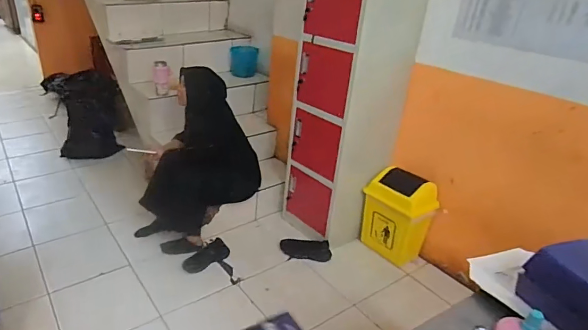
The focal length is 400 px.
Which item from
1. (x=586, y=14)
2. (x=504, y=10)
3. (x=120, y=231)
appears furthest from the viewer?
(x=120, y=231)

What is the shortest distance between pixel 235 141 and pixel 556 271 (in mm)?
1570

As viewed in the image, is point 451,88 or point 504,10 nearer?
point 504,10

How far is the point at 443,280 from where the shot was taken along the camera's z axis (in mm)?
2172

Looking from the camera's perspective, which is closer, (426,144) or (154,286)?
(154,286)

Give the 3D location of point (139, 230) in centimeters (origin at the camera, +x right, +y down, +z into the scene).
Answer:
(-83.7, 35.5, 207.8)

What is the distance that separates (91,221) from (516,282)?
6.554 ft

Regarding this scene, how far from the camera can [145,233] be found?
2.086 m

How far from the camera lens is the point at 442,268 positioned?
7.243 feet

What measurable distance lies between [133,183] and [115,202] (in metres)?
0.230

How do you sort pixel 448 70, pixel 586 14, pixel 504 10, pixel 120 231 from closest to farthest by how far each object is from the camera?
pixel 586 14
pixel 504 10
pixel 448 70
pixel 120 231

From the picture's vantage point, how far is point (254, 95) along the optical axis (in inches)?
111.23

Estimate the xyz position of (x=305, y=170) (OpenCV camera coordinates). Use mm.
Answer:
(51, 27, 2189)

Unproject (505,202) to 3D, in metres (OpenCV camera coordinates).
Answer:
(0.908, 0.162, 1.958)

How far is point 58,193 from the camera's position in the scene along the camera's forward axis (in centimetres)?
235.4

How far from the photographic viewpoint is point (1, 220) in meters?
2.041

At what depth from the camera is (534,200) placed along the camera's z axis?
74.27 inches

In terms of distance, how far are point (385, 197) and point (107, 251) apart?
1.453m

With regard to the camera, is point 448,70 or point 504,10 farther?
point 448,70

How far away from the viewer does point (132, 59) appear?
2374 mm

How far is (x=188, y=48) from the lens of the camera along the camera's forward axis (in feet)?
8.240

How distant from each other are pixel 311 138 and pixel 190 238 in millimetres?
817

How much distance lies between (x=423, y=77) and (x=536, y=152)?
0.534m
